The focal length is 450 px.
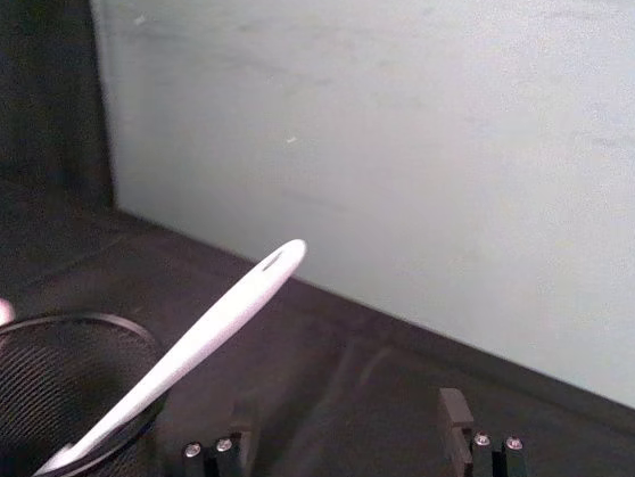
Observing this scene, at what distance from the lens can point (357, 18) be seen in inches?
24.50

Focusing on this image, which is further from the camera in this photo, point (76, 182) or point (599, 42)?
point (76, 182)

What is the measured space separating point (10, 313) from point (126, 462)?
10.06 inches

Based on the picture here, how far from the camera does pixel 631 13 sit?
0.490m

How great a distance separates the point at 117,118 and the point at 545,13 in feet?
2.530

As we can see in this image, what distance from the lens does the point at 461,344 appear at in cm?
37.0

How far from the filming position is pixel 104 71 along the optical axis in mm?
855

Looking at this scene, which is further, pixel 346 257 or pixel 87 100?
pixel 87 100

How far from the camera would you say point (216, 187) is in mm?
849

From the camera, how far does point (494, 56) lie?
0.565 metres

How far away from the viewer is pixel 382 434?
29.1 cm

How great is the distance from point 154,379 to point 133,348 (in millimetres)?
53

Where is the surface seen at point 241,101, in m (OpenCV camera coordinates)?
(-0.127, -0.230, 0.756)

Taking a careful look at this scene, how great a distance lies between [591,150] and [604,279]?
180 millimetres

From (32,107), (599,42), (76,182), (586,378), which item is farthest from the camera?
(76,182)

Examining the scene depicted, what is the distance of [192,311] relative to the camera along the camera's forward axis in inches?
14.77

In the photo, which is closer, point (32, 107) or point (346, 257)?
point (346, 257)

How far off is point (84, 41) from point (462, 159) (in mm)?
694

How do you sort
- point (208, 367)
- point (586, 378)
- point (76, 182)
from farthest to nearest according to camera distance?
point (76, 182)
point (586, 378)
point (208, 367)

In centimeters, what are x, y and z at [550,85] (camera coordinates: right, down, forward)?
(28.8, -18.9, 55.0)

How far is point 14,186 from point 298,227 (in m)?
0.425

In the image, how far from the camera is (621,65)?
511mm

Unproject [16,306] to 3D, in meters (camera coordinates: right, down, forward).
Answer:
(-0.242, 0.055, 0.357)
